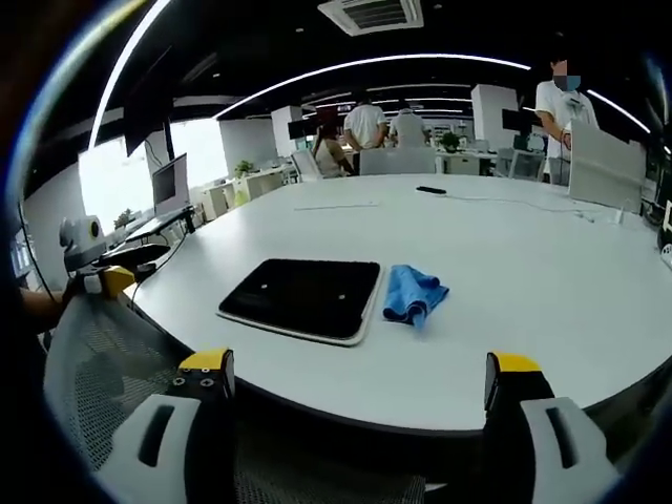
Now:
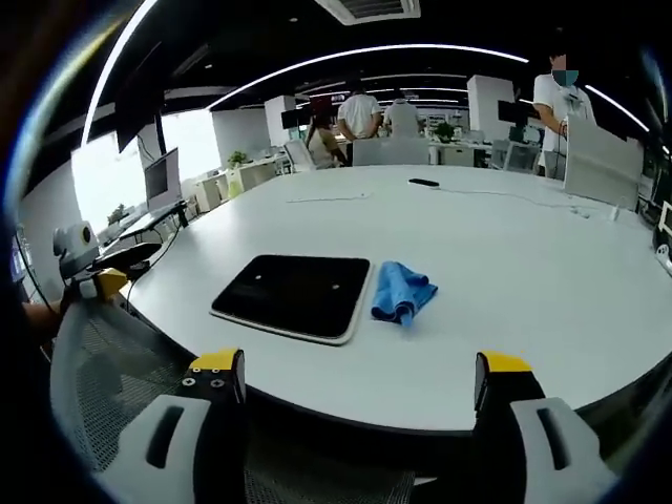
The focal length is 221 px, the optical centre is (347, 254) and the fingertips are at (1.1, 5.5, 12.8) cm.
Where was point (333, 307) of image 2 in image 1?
[343, 308]
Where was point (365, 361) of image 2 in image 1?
[377, 362]
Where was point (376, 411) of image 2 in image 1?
[387, 411]
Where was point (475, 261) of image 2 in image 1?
[483, 265]
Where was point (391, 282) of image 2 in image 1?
[402, 283]
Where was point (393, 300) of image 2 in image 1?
[404, 301]
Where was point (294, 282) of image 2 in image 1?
[303, 285]
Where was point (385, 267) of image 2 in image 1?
[396, 269]
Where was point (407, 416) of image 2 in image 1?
[418, 416]
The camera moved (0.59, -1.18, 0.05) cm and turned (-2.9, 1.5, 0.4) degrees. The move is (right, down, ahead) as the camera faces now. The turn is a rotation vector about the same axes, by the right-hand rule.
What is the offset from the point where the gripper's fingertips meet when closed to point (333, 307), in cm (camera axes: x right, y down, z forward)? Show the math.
Match in image 1: (343, 308)
Lens distortion: too large to triangulate
Depth ~ 26.5 cm
Right of the camera = (x - centre x) * depth / focal length = (333 - 347) * 26.5 / 221 = -1.7 cm
Down from the camera = (y - centre y) * depth / focal length = (307 - 254) * 26.5 / 221 = 6.4 cm
From the fingertips = (right, down, depth) - fingertips = (-1.7, 6.4, 26.5) - (1.1, 5.5, 12.8) = (-2.8, 0.9, 13.7) cm
Is that point where the fingertips would close? no
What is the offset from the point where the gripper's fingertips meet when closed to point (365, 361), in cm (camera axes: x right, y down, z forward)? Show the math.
Match in image 1: (377, 362)
Lens distortion: small
Without the rotation = (377, 362) rotated by (2.9, -1.5, -0.4) degrees = (371, 348)
Shift in y = 348 - 361 = -13 px
Pixels from centre = 348 - 254 = 94 px
Depth = (focal length * move down - pixels from centre * move ahead) / shift = (221 * (-1.18) - 94 * 0.05) / (-13) = (-260.78 - 4.7) / (-13) = -265.48 / (-13) = 20.4 cm
Right of the camera ~ 1.8 cm
Down from the camera ~ 10.7 cm
From the fingertips = (right, down, depth) - fingertips = (1.8, 10.7, 20.4) - (1.1, 5.5, 12.8) = (0.7, 5.2, 7.6) cm
Is that point where the fingertips would close? no
